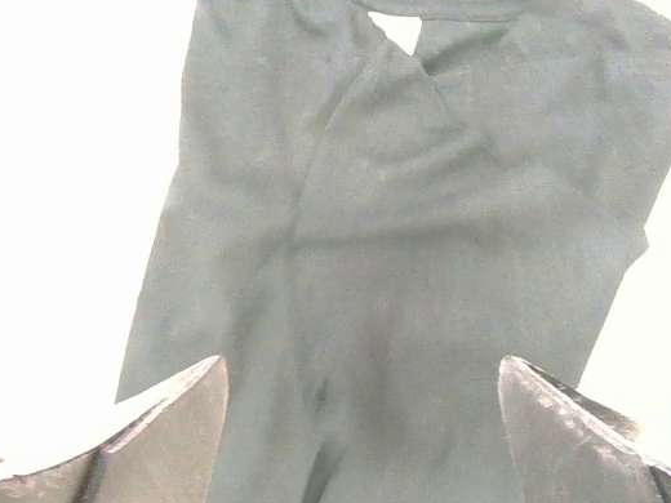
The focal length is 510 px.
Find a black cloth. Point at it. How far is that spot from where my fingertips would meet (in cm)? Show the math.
Where the fingertips would meet: pixel (361, 368), depth ≈ 14.9 cm
Black cloth: pixel (389, 221), depth ≈ 26.8 cm
Ahead = object depth - fingertip depth = 26.8 - 14.9 = 11.9 cm
Right of the fingertips ≈ 1.3 cm
Down from the fingertips ≈ -6.3 cm
Distance = √(ahead² + right² + down²) = √(11.9² + 1.3² + (-6.3)²) = 13.5 cm
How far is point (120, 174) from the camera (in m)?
0.280
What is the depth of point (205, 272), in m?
0.280
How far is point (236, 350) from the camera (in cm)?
28.2
